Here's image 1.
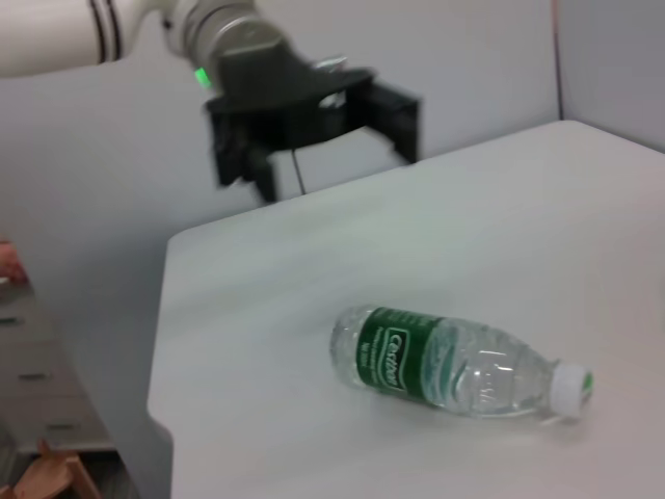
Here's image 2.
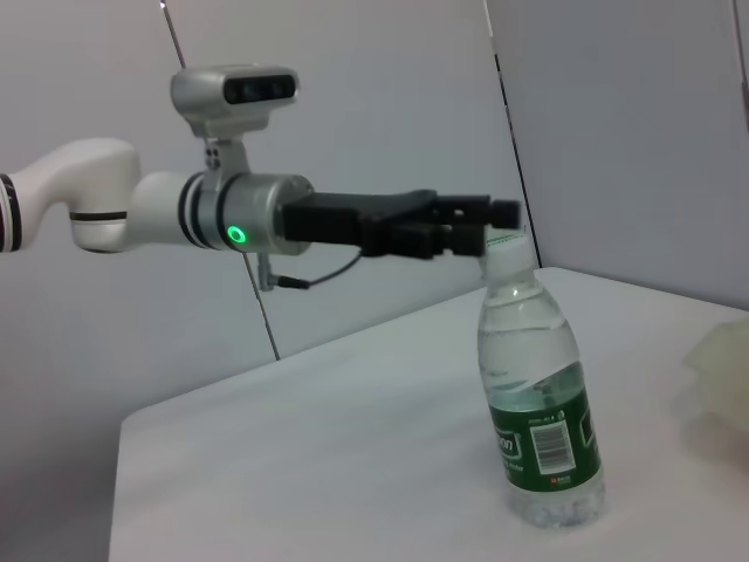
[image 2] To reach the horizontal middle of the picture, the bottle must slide left.
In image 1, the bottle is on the right.
